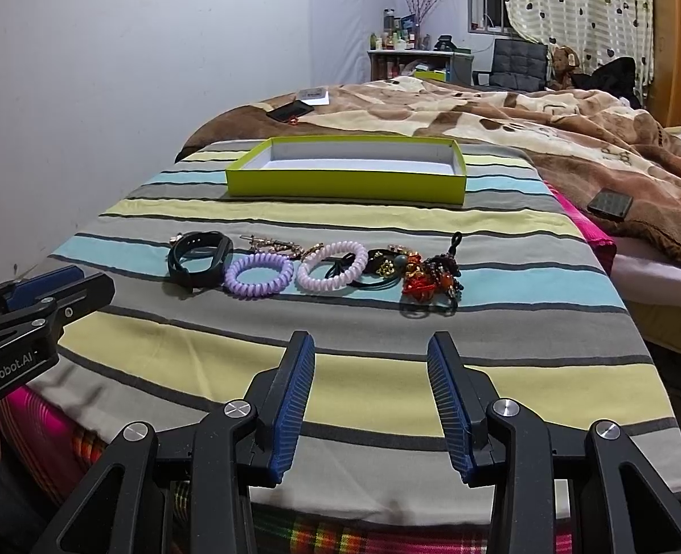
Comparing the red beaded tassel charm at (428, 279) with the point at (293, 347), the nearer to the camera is the point at (293, 347).
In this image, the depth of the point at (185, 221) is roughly 358 millimetres.
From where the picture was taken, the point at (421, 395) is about 171 millimetres away.
